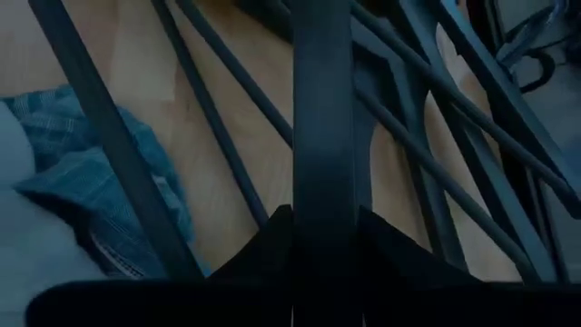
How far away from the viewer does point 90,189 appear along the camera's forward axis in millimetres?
127

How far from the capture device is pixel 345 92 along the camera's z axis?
0.089 metres

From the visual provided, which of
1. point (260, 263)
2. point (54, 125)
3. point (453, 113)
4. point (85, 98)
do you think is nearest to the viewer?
point (260, 263)

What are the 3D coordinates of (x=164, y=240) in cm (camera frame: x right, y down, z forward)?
(-3.9, 2.3, 8.9)

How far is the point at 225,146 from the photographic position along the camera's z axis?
0.701 feet

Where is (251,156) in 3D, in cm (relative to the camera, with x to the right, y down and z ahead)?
(-3.1, -0.6, 22.3)

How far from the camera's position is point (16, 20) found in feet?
0.656

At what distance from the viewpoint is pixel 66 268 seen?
0.113 meters

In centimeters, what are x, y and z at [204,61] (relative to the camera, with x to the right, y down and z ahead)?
(-6.9, -8.1, 23.0)

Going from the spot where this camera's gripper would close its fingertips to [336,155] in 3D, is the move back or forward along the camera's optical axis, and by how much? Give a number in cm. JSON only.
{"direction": "back", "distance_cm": 2.4}

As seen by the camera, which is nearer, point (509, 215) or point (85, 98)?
point (85, 98)

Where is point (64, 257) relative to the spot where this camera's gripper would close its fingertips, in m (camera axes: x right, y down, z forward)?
(-0.099, 0.017, 0.003)

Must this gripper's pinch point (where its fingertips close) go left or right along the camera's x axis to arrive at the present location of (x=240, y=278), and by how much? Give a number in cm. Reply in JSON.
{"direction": "left", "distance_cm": 2.1}

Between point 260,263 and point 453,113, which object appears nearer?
point 260,263

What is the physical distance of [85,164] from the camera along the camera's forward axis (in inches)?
5.37

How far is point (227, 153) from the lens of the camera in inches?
8.40

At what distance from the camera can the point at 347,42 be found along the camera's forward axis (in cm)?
9.1

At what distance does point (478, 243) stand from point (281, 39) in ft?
0.815

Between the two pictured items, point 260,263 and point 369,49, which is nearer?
point 260,263

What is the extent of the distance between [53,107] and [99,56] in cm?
5.6

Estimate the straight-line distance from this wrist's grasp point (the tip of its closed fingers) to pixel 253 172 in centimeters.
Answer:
11.9

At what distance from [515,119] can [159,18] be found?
0.301m

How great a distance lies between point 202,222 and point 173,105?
88 mm

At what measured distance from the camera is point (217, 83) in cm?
22.9

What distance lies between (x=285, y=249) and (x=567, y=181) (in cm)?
26.9

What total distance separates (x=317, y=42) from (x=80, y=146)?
15.7 cm

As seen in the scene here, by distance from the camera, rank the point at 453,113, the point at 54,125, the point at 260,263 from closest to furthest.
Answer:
the point at 260,263 → the point at 54,125 → the point at 453,113
